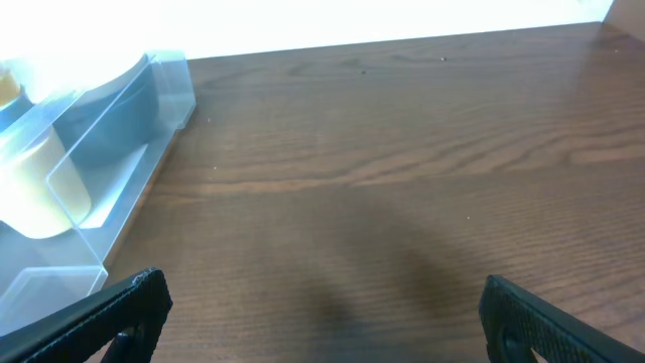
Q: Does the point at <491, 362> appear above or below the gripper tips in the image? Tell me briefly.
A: In the image, the point at <491, 362> is below the gripper tips.
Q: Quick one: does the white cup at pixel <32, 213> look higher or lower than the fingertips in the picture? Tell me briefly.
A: The white cup at pixel <32, 213> is higher in the picture.
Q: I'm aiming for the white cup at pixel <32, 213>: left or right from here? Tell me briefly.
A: That's left.
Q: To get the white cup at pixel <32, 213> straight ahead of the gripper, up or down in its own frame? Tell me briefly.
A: It's down in the gripper's frame.
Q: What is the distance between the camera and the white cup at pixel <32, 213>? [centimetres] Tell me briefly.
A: Approximately 26.0 centimetres.
